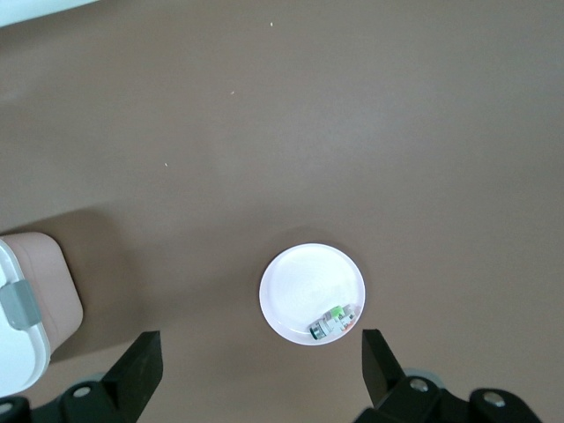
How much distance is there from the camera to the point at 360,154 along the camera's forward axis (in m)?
0.585

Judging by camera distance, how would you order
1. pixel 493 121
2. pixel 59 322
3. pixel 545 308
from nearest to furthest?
pixel 59 322 → pixel 493 121 → pixel 545 308

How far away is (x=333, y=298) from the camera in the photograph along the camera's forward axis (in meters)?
0.609

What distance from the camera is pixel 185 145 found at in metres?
0.586

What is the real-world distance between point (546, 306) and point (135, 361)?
731 mm

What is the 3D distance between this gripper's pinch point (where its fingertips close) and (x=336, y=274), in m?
0.455

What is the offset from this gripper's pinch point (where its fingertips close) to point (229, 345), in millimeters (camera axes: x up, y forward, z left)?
(-186, 464, 90)

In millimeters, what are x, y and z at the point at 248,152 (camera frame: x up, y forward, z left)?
(103, 586, 62)

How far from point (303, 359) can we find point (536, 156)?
545mm

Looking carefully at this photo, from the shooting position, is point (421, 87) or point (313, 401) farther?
point (313, 401)

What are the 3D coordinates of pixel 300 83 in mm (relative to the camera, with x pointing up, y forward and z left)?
(218, 572, -29)

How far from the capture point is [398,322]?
619 mm

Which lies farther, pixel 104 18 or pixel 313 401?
pixel 313 401

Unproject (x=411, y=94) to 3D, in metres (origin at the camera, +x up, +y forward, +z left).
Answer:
(0.199, 0.572, -0.216)

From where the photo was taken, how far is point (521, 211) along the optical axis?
0.592m

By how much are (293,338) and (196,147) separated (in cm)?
37.7

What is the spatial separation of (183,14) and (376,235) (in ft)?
1.628

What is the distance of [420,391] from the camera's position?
0.328ft

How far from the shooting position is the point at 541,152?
580 millimetres

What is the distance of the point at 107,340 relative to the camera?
62.9cm

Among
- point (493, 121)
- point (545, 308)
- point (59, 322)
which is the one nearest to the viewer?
point (59, 322)

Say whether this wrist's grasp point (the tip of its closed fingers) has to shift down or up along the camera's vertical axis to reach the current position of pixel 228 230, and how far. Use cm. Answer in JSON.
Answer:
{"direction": "up", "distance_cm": 2.9}

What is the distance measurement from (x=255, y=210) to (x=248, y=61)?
9.88 inches

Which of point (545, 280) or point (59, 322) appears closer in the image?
point (59, 322)

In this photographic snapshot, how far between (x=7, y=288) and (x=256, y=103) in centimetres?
45.1

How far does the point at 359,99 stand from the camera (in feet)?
1.882

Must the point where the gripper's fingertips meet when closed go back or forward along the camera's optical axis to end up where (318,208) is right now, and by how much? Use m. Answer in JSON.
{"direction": "forward", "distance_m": 0.432}
